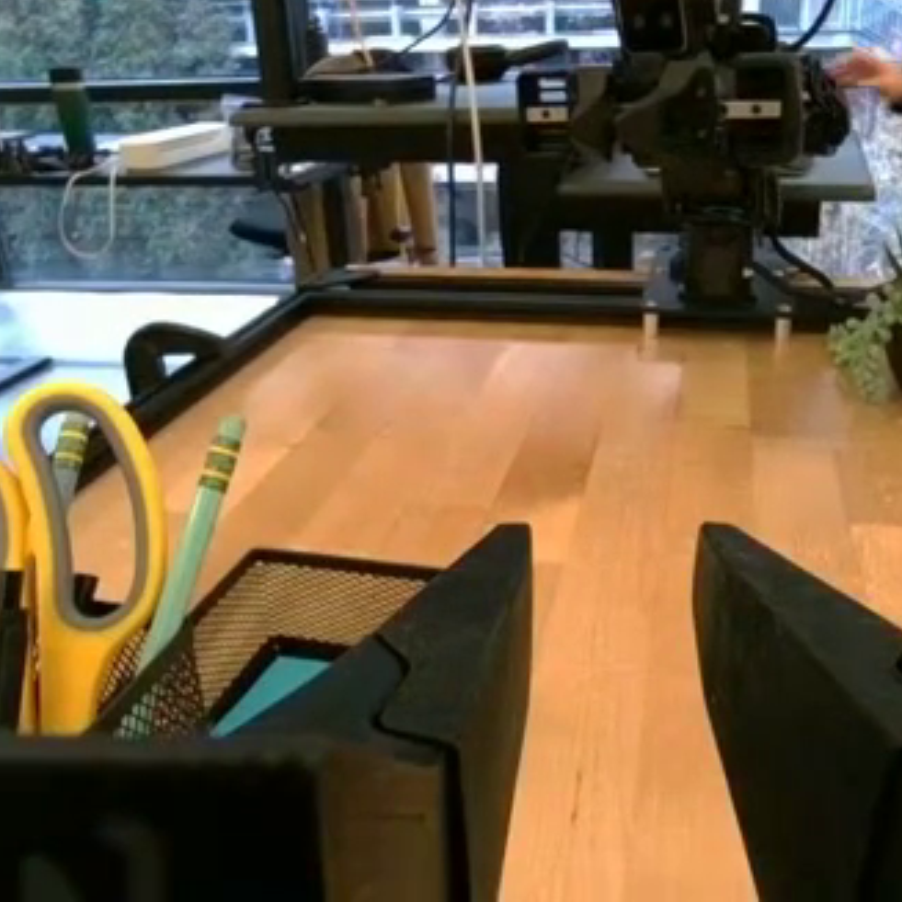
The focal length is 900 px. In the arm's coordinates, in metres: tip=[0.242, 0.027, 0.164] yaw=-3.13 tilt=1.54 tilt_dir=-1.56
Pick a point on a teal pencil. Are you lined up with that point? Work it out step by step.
Teal pencil: pixel (230, 437)
Going straight down, the gripper lands: below the picture
Offset right in the picture ≈ -0.096 m
Offset up in the picture ≈ 0.132 m
Picture right, in the arm's axes = (cos(yaw), sin(yaw)) = (cos(-3.13), sin(-3.13)) = (-1.000, -0.012)
Picture up, in the arm's axes = (-sin(yaw), cos(yaw)) = (0.012, -1.000)
Move = offset right × picture right + offset up × picture up = -0.096 × (-1.000, -0.012) + 0.132 × (0.012, -1.000) = (0.098, -0.131) m
New position = tip + move = (0.242, 0.027) + (0.098, -0.131) = (0.340, -0.104) m
Distance to move = √(0.098² + (-0.131)²) = 0.164 m
Lined up (within 0.02 m)? 0.164 ≥ 0.02, so no
